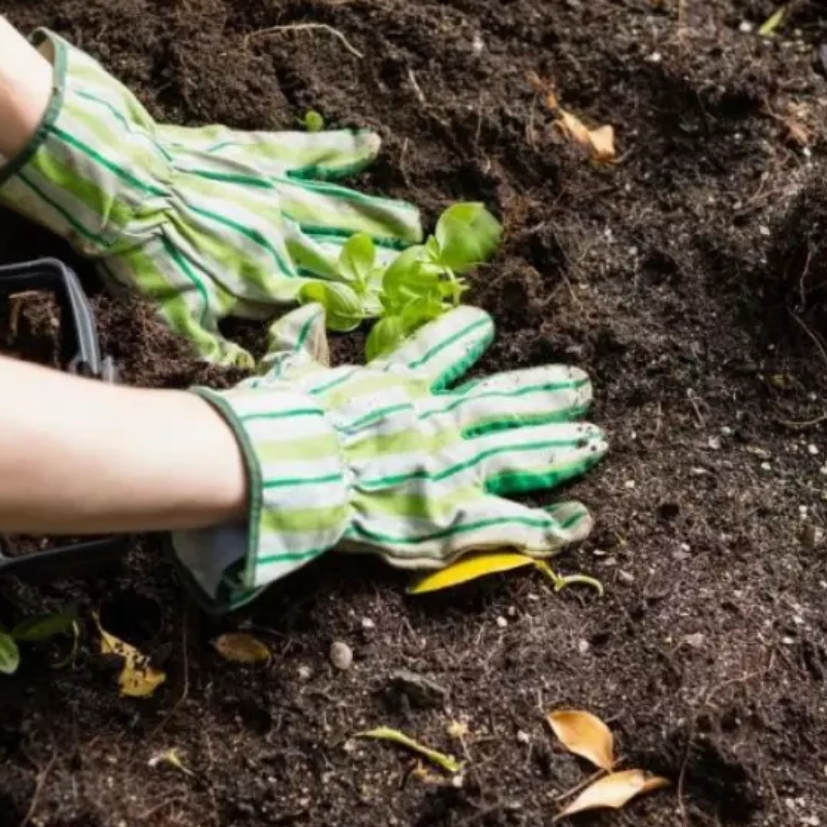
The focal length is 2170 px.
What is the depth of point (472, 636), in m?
1.056
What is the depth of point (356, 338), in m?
1.146
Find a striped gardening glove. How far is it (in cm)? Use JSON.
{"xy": [191, 202], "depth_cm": 112.4}
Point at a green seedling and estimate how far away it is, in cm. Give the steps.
Location: (406, 277)
Edges: (326, 320), (500, 227)
Apparent span = √((500 - 326)² + (320 - 227)²) = 197 px
Actual span ≈ 10.3 cm
Distance = focal length × actual span / apparent span = 2170 × 10.3 / 197 = 113.5 cm
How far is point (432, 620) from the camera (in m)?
1.058
